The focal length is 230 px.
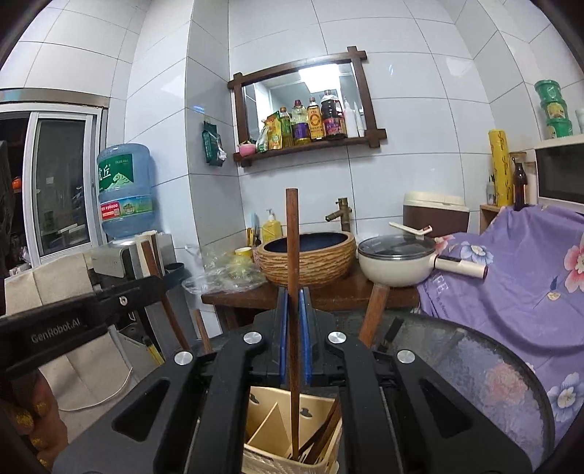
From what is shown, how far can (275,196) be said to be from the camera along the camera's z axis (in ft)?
3.793

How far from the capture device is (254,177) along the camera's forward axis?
1169 mm

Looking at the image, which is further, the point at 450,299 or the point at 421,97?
the point at 421,97

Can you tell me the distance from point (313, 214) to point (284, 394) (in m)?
0.984

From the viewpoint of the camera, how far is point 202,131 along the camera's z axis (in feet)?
2.906

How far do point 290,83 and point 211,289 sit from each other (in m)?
1.098

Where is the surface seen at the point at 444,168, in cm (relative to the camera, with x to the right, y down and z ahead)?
(74.6, -32.7, 88.5)

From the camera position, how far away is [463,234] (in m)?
0.672

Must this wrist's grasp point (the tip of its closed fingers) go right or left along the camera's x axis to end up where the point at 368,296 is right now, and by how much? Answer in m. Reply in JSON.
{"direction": "right", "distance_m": 0.234}

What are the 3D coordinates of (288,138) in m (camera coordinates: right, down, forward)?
(-0.018, -0.464, 1.004)

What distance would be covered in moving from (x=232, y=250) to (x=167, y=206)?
0.390m

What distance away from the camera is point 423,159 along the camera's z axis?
35.77 inches

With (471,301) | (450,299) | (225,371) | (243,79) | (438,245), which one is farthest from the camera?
(243,79)

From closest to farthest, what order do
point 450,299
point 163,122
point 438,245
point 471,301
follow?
1. point 471,301
2. point 450,299
3. point 438,245
4. point 163,122

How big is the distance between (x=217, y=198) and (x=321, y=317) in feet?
3.265

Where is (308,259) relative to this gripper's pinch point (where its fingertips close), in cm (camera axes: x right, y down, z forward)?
(5.3, 4.0, 58.3)

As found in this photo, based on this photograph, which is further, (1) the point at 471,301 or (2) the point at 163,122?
(2) the point at 163,122

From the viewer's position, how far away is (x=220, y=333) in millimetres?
930

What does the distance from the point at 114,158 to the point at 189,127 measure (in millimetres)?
350

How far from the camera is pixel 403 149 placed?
0.928 metres

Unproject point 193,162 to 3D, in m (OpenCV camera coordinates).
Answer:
(-0.408, -0.307, 0.840)

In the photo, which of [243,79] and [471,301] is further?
[243,79]

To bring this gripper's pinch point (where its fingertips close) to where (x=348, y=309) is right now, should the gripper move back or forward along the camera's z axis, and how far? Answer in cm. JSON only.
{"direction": "forward", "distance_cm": 48.2}

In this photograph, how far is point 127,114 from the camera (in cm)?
87.9

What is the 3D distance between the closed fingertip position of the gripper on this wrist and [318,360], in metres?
0.058

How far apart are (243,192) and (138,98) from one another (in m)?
0.846

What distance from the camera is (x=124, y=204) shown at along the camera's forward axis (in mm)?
696
